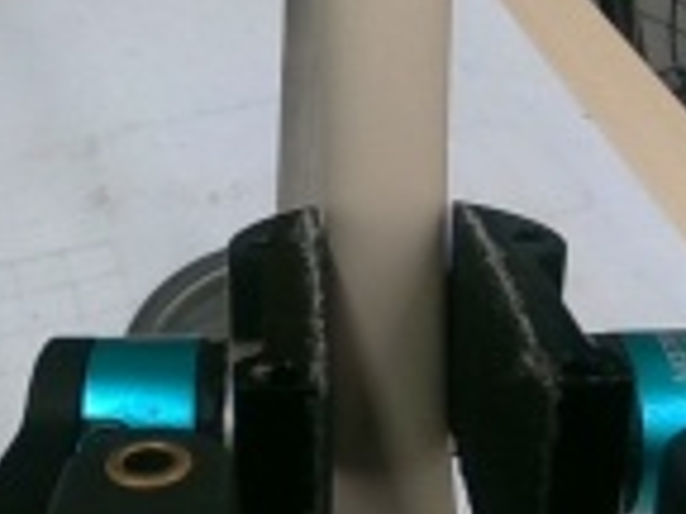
Operator: The beige handle located at <373, 2> or the surface at <559, 202>: which one is nearer the camera? Answer in a sentence.
Robot: Comparing the beige handle located at <373, 2> and the surface at <559, 202>, the smaller distance from the camera belongs to the beige handle located at <373, 2>.
Operator: Is the surface at <526, 278> further back in the scene than the surface at <240, 88>?
Robot: No.
Operator: In the actual world, the beige handle located at <373, 2> is how far from the surface at <678, 49>? Roughly is fine. Answer in a sentence.
Robot: As the crow flies, the beige handle located at <373, 2> to the surface at <678, 49> is 1745 millimeters.
Operator: What's the range from the camera to the surface at <207, 40>? Roughly is fine. Answer in a sentence.
Robot: The surface at <207, 40> sits 584 millimeters from the camera.
Operator: Give me the depth of the surface at <645, 416>. Roughly is fine. Answer in a sentence.
Robot: The surface at <645, 416> sits 79 millimeters from the camera.
Operator: What is the direct line distance between the surface at <231, 73> and the surface at <240, 88>? Roughly is fine. Answer in a sentence.
Robot: The distance from the surface at <231, 73> to the surface at <240, 88> is 13 millimeters.
Operator: Hey, which is nearer the camera, the surface at <678, 49> or the surface at <231, 73>? Answer in a sentence.
Robot: Depth-wise, of the surface at <678, 49> and the surface at <231, 73>, the nearer is the surface at <231, 73>.
